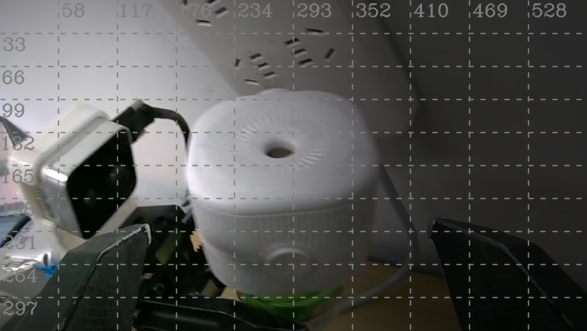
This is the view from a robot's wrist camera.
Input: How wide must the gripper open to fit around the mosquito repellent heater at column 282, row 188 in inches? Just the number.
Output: 2.0
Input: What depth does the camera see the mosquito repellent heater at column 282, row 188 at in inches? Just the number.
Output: 4.0
